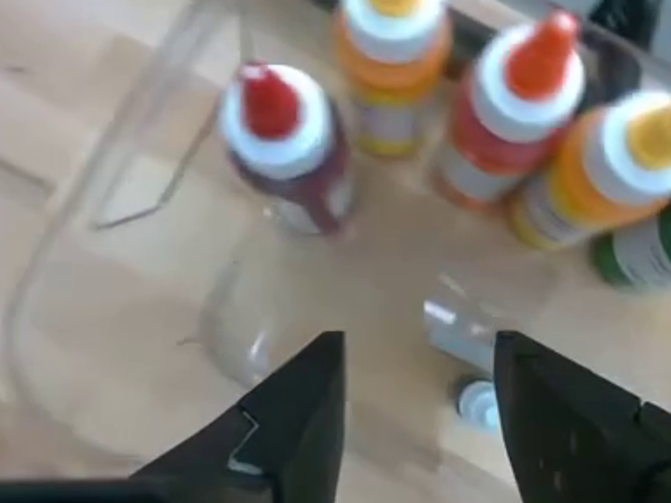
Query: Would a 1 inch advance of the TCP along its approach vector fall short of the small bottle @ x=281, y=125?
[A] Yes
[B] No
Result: A
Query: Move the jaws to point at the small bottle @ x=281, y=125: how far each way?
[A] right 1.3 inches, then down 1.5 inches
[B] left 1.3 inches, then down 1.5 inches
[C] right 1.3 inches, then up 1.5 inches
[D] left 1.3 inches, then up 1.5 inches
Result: D
